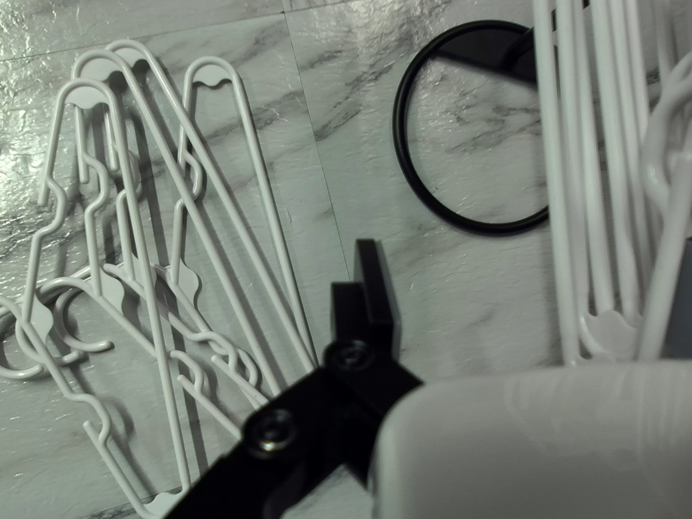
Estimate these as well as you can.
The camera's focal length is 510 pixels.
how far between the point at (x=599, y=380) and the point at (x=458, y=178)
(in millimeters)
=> Looks like 327 millimeters.
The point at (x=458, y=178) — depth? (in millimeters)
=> 392 millimeters or so.
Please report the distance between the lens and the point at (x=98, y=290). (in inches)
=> I'd say 12.8 inches.
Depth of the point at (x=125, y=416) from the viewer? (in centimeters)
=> Its depth is about 33.2 centimeters.
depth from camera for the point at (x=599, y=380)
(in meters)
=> Its depth is about 0.078 meters.
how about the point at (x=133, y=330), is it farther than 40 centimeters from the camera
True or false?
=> false
